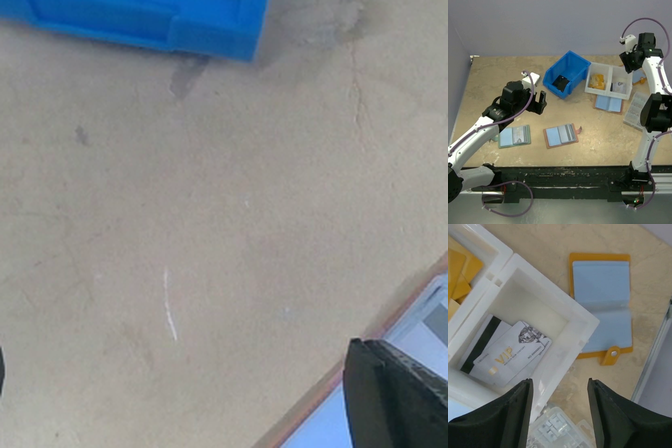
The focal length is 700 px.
Question: Give the depth of the spot at pixel [387, 314] relative to the camera. Measure in inches. Answer in JSON.
Answer: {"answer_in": 13.8}

Question: what depth is the spot at pixel [435, 235] at
Measure in inches. Answer in JSON.
Answer: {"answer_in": 14.3}

Question: Quick one: depth of the spot at pixel [312, 42] in inches? Answer in JSON.
Answer: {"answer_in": 15.0}

Question: Estimate the distance between the camera and the spot at pixel [126, 269]. Measure in inches. Answer in JSON.
Answer: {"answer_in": 13.5}

Question: How far from the camera would you say the spot at pixel [269, 401] is in inches? Answer in JSON.
Answer: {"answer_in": 13.1}

Question: What is the distance between the camera and the spot at pixel [398, 167] in inches? Answer in JSON.
Answer: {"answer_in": 14.5}

Question: So how far away from us is the spot at pixel [17, 13] in this picture in inches? Answer in JSON.
Answer: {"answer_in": 13.2}

